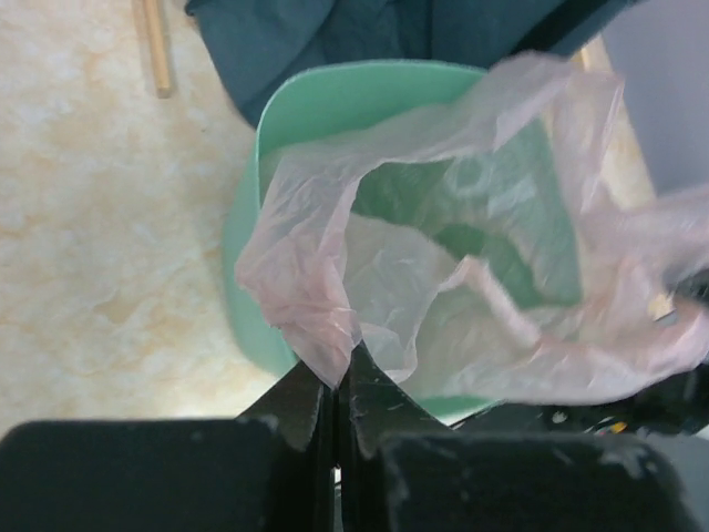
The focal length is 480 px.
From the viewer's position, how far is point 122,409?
1.436 feet

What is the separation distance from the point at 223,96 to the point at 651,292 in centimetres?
44.0

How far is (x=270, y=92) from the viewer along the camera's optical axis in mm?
528

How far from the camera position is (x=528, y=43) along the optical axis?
41.9 centimetres

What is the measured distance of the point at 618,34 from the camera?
0.80 m

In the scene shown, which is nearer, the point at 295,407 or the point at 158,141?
the point at 295,407

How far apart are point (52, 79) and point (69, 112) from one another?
0.04m

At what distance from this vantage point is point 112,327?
0.44 metres

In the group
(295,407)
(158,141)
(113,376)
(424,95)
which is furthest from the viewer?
(158,141)

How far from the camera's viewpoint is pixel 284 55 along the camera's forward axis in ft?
1.72

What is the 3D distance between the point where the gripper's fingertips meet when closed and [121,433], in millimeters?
118

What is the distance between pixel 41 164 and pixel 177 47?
7.32 inches

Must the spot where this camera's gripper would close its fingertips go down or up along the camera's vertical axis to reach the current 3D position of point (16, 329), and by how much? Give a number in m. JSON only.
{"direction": "down", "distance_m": 0.037}

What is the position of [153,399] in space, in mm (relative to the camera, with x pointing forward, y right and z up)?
(449, -192, -128)

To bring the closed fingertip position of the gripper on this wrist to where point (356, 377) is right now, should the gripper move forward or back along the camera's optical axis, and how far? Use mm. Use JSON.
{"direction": "back", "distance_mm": 53}

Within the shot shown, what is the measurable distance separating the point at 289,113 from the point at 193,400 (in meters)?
0.31

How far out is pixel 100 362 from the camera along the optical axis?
17.14 inches

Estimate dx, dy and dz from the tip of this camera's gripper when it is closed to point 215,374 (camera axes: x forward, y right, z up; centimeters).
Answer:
(32.5, -13.5, -8.9)

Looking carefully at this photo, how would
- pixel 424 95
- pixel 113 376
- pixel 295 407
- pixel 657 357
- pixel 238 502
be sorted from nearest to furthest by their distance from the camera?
1. pixel 238 502
2. pixel 295 407
3. pixel 657 357
4. pixel 424 95
5. pixel 113 376

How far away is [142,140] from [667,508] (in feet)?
1.72

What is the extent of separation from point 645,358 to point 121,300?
1.394 feet

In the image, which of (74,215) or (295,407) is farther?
(74,215)

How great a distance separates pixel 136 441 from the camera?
32mm

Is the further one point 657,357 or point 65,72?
point 65,72

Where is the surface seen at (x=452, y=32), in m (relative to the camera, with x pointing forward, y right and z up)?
(0.494, 0.100, 0.240)

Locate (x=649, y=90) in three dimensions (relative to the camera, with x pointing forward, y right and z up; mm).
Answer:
(779, 475, 283)

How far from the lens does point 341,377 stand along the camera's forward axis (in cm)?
9.7
